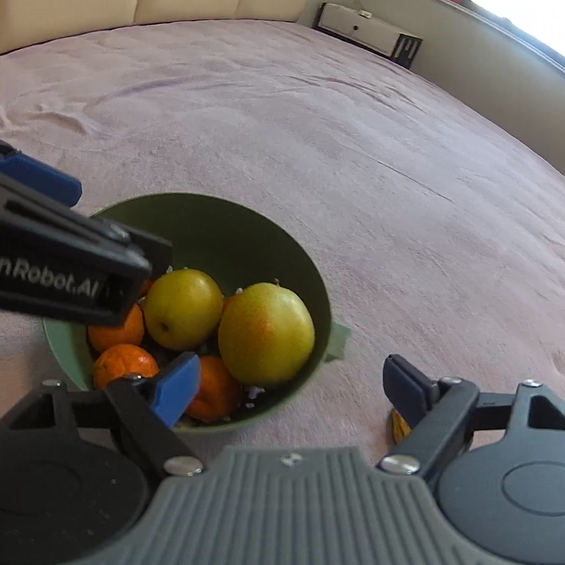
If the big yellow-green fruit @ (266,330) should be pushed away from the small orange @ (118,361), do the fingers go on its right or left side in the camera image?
left

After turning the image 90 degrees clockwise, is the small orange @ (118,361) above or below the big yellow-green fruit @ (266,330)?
above

